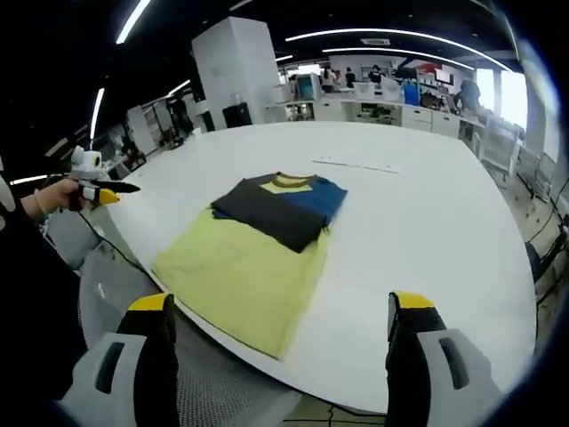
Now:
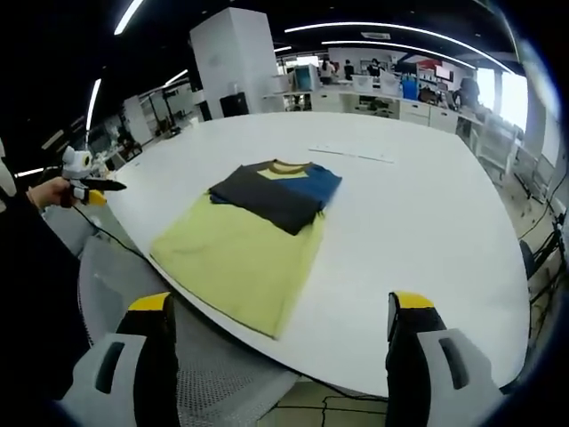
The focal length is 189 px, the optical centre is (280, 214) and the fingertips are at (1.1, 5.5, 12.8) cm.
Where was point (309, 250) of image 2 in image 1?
[314, 268]
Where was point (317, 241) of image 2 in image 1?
[322, 258]
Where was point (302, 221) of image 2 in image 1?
[307, 238]
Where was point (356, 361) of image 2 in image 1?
[360, 379]
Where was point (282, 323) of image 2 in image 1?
[285, 343]
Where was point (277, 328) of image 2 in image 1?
[281, 349]
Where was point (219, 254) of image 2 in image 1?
[221, 272]
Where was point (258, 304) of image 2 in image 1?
[261, 324]
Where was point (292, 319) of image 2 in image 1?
[296, 339]
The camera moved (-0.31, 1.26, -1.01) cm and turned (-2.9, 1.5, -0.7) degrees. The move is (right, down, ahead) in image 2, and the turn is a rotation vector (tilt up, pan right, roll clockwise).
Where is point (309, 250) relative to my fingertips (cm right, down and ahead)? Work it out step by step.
Match in image 1: (314, 268)
Lens distortion: small
Without the rotation = (314, 268) rotated by (2.9, -1.5, 0.7) degrees = (308, 258)
Parallax in y = 258 − 250 = 8 px, too small to triangulate
Estimated depth ≈ 31.4 cm
Right of the camera ≈ 5.0 cm
Down from the camera ≈ 6.1 cm
Offset = (right, down, depth) − fingertips = (5.0, 6.1, 31.4) − (1.1, 5.5, 12.8) = (3.9, 0.6, 18.6) cm
Between the fingers? no
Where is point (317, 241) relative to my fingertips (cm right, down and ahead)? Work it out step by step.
Match in image 1: (322, 258)
Lens distortion: small
Without the rotation = (322, 258) rotated by (2.9, -1.5, 0.7) degrees = (316, 248)
Parallax in y = 248 − 241 = 7 px, too small to triangulate
Estimated depth ≈ 32.7 cm
Right of the camera ≈ 6.6 cm
Down from the camera ≈ 4.8 cm
Offset = (right, down, depth) − fingertips = (6.6, 4.8, 32.7) − (1.1, 5.5, 12.8) = (5.5, -0.7, 19.9) cm
Between the fingers? no
